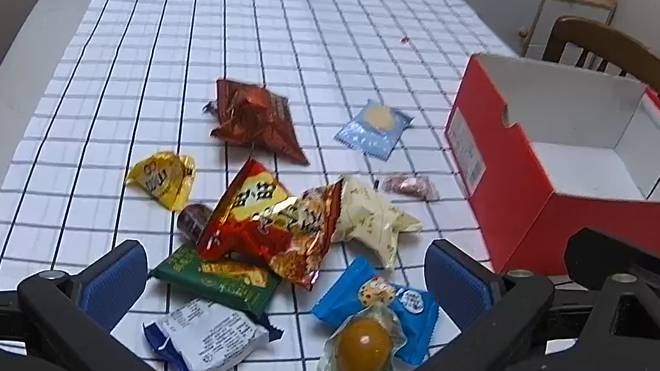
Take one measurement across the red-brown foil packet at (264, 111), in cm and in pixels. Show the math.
Physical size ≈ 5.9 cm
Endpoints: (254, 148), (270, 91)
Size in pixels = sqrt((270 - 254)^2 + (148 - 91)^2) = 59 px
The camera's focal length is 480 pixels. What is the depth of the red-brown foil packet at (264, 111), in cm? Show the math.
Depth = focal length * physical size / size in pixels = 480 * 5.9 / 59 = 48.0 cm
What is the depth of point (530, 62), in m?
0.487
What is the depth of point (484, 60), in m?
0.485
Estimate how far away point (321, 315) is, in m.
0.320
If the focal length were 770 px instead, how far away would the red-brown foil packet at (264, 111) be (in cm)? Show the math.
Depth = focal length * physical size / size in pixels = 770 * 5.9 / 59 = 77.0 cm
